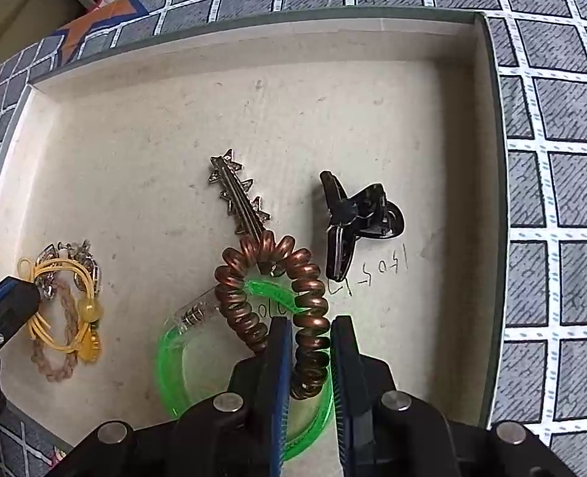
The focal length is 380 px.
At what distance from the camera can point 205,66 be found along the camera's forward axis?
187mm

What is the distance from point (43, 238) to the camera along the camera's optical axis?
0.208m

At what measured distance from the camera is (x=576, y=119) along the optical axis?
0.423 ft

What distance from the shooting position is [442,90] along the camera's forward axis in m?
0.150

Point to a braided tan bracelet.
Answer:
(56, 356)

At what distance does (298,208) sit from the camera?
0.517 feet

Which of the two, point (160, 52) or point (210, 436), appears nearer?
point (210, 436)

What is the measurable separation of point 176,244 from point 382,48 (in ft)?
0.432

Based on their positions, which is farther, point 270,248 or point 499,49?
point 499,49

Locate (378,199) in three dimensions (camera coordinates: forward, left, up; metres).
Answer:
(0.128, -0.029, 0.014)

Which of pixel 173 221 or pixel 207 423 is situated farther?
pixel 173 221

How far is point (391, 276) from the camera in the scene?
14.0 centimetres

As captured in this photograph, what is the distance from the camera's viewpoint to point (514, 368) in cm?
12.1

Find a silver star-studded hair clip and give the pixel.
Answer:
[241, 202]

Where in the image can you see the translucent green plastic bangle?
(195, 368)

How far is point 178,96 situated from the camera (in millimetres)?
194

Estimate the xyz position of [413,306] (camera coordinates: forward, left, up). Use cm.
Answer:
(13.5, -4.5, -2.6)

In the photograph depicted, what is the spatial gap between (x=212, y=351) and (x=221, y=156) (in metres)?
0.090

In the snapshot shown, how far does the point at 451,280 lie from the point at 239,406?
0.309 feet

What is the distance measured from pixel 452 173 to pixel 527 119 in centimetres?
4.7
